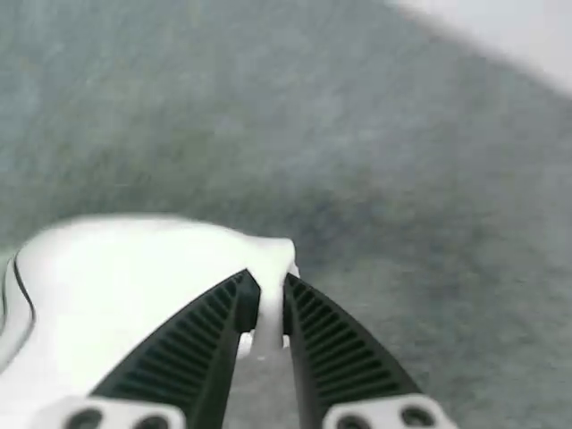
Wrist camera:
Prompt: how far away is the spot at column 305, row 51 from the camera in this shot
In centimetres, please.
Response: The distance from the camera to the spot at column 305, row 51 is 32.0 cm.

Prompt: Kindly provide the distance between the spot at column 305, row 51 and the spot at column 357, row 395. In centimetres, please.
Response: Straight-line distance, the spot at column 305, row 51 to the spot at column 357, row 395: 29.1 cm.

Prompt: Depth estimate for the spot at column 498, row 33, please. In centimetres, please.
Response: From the viewpoint of this photo, the spot at column 498, row 33 is 32.7 cm away.

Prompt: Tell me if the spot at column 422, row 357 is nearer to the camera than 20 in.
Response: yes

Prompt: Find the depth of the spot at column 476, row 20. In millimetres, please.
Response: The camera is separated from the spot at column 476, row 20 by 325 mm.

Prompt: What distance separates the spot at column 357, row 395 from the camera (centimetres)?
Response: The spot at column 357, row 395 lies at roughly 8.1 cm from the camera.

